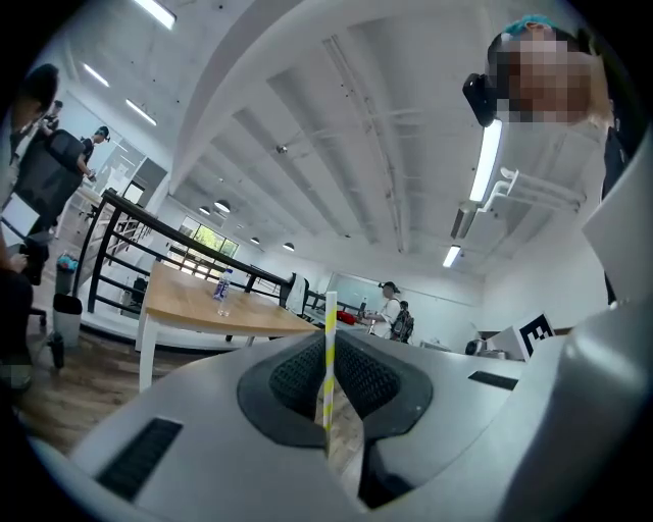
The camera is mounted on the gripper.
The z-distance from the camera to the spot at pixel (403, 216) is 3.6 meters.
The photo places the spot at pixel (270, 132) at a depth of 2.9 meters.
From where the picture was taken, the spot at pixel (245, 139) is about 3.2 meters away.
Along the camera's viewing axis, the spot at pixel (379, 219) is 4.7 meters out.
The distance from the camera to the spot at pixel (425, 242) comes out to 4.4 meters.
